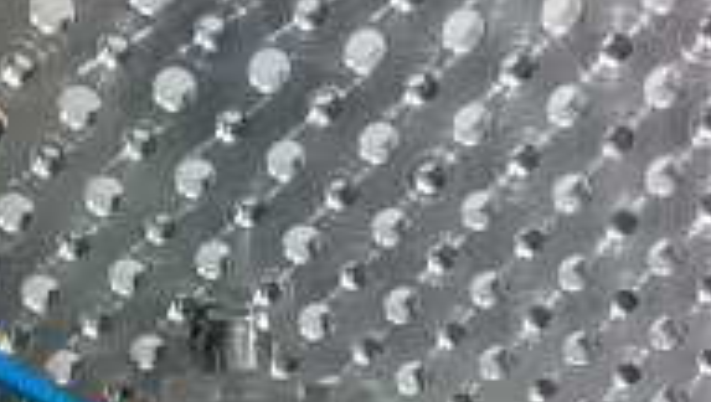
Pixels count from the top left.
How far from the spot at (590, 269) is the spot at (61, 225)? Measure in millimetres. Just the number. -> 116
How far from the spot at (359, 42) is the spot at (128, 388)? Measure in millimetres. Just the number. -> 95
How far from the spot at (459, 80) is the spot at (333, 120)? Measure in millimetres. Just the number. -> 27
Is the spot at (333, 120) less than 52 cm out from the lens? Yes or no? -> Yes
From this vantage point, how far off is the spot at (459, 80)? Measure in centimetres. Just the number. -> 23.4
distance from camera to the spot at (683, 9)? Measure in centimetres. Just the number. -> 23.3
